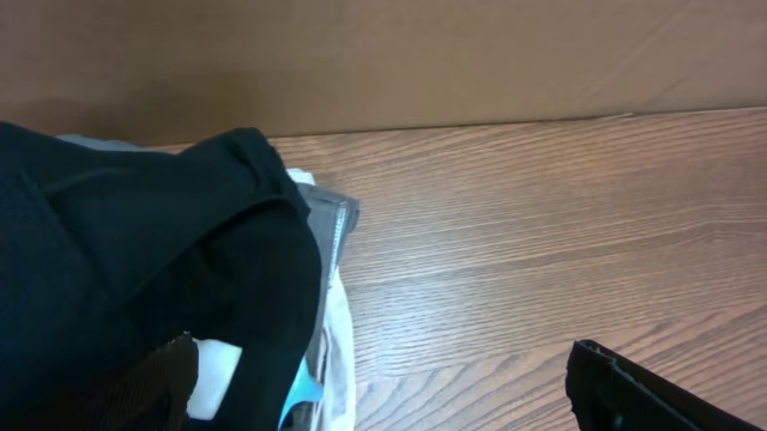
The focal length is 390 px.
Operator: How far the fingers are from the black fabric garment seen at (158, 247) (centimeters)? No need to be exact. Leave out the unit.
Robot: 11
